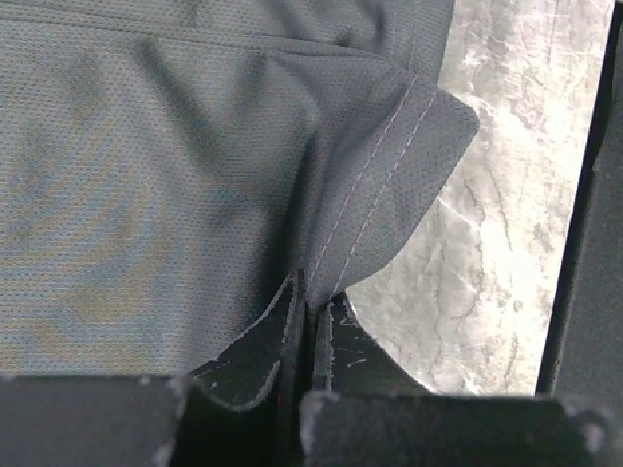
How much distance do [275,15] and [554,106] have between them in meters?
0.096

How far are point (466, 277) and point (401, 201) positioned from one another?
0.041 metres

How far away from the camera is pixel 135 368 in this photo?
0.148m

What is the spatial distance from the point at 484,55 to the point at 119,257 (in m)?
0.127

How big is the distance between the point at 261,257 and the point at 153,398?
0.118 metres

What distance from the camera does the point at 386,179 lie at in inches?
5.51

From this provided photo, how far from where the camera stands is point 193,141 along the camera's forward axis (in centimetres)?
14.6

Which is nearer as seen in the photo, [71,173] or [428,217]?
[71,173]

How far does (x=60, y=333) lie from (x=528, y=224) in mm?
145

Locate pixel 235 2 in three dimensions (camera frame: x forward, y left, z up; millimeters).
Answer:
(147, 21, 65)

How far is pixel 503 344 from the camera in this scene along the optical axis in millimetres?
170

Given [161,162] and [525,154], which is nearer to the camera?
[161,162]

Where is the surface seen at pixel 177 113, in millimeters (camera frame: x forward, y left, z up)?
(145, 36, 33)

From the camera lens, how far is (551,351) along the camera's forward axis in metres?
0.174

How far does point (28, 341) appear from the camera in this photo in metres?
0.142

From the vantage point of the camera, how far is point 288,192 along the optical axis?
153 millimetres

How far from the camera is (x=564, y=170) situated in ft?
0.566

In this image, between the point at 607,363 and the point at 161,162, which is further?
the point at 607,363

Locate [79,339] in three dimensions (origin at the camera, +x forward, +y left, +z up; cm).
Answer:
(14.5, 6.3, -2.9)

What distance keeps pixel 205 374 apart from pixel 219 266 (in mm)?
69

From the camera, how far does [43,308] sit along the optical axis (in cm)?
14.2
